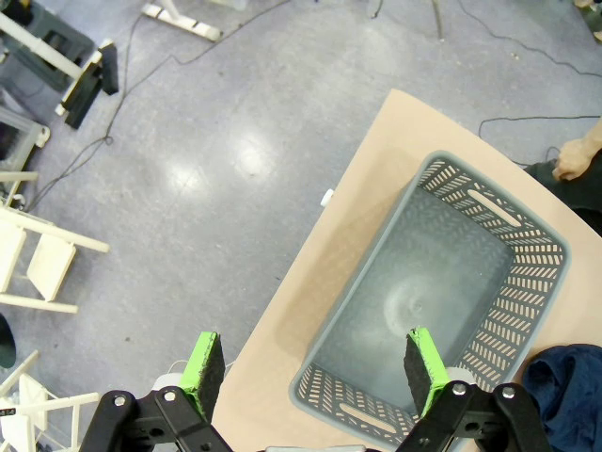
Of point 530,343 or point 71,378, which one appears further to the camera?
point 71,378

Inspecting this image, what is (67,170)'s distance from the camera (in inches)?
53.87

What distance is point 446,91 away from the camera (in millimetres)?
1298

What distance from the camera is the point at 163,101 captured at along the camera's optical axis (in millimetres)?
1355

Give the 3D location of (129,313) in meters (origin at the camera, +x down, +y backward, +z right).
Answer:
(0.367, -1.325, -0.751)

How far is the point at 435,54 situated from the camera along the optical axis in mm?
1306

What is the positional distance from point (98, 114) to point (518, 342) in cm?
174.9

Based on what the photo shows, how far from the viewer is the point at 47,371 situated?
52.40 inches

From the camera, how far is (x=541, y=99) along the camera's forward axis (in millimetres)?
1277

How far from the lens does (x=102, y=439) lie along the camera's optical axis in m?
0.067

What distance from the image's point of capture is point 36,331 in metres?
1.343

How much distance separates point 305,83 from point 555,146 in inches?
47.49

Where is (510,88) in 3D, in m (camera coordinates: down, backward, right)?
(-0.649, -1.285, 0.969)

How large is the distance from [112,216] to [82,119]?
21.05 inches

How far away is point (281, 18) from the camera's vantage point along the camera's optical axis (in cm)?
134.3

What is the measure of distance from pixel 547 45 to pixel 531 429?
6.696 feet

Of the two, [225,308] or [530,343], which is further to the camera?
[225,308]

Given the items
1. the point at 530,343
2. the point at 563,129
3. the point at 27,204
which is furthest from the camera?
the point at 27,204

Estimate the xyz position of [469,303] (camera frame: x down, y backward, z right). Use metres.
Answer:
(0.105, -0.431, 0.235)

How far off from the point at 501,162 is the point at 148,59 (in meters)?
1.551

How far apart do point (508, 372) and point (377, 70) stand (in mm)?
1304

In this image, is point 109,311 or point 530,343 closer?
point 530,343

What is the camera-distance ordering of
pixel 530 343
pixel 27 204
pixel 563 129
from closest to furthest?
pixel 530 343
pixel 563 129
pixel 27 204
